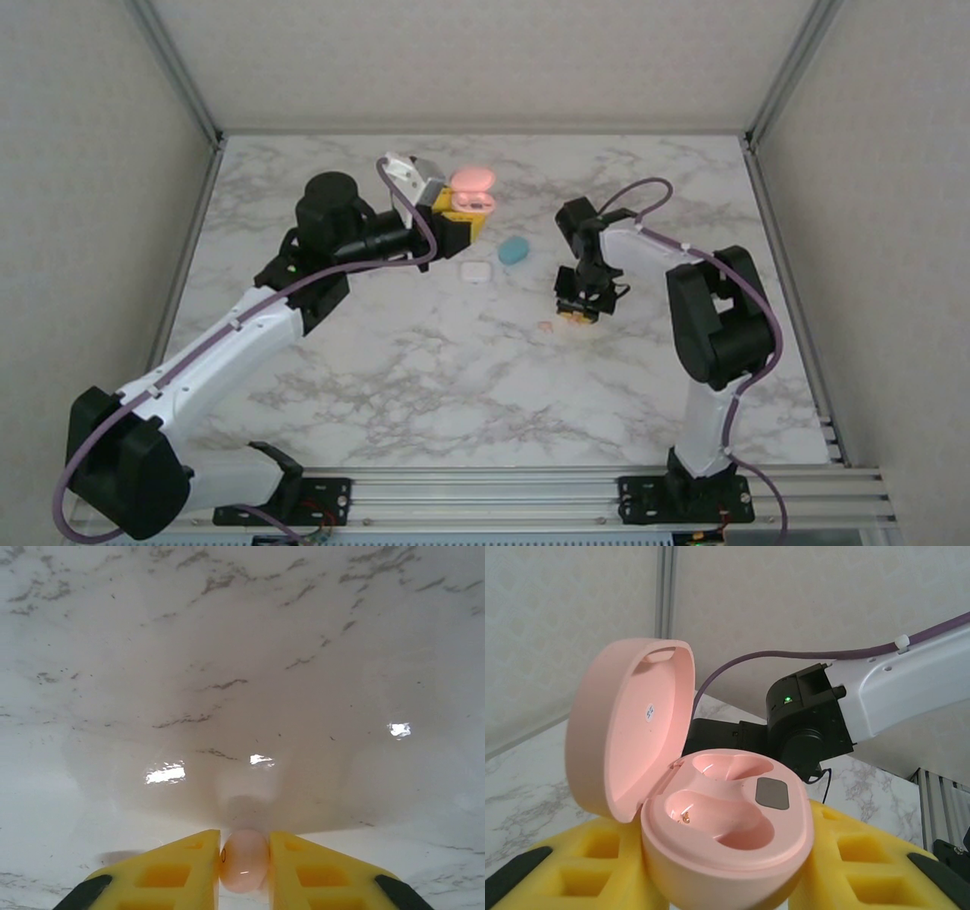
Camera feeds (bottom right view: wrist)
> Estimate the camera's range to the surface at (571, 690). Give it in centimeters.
Roughly 63.9cm.
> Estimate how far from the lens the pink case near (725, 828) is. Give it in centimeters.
Maybe 6.7cm.
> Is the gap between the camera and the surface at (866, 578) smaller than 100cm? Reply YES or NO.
YES
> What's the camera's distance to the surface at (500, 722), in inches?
The surface at (500, 722) sits about 20.5in away.
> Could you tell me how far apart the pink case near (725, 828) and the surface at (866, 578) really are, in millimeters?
Roughly 652mm in a straight line.
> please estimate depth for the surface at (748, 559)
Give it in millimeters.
Somewhere near 648mm.
